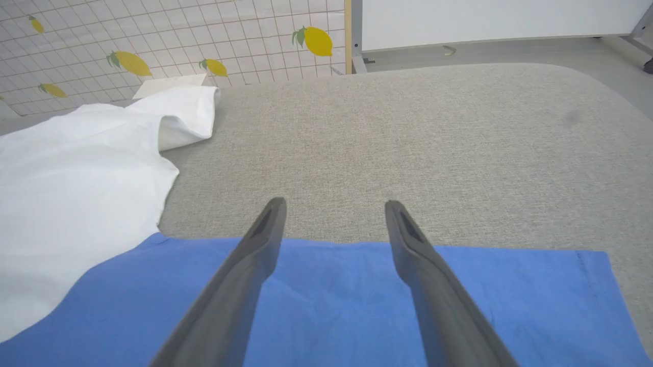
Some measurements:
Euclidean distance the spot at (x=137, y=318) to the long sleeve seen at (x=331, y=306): 12.3 cm.
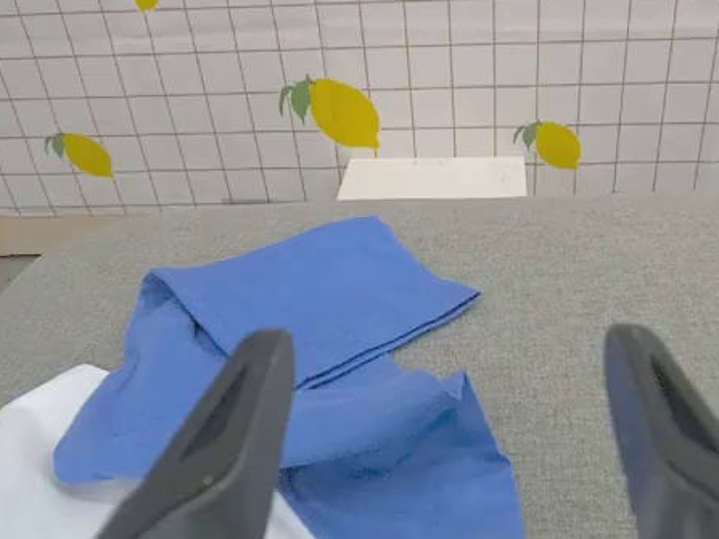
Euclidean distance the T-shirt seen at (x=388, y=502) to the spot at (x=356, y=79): 75.1 cm.
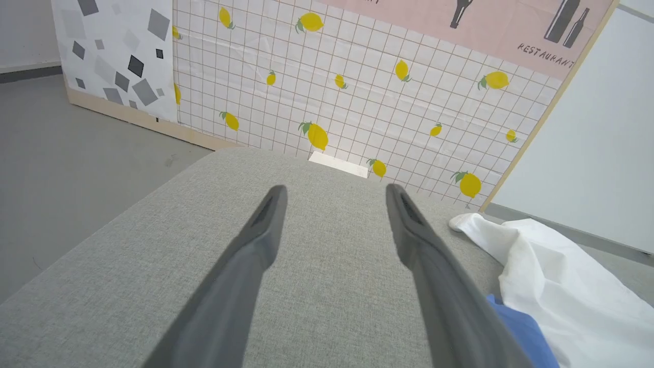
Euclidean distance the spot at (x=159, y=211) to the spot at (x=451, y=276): 29.2 cm.
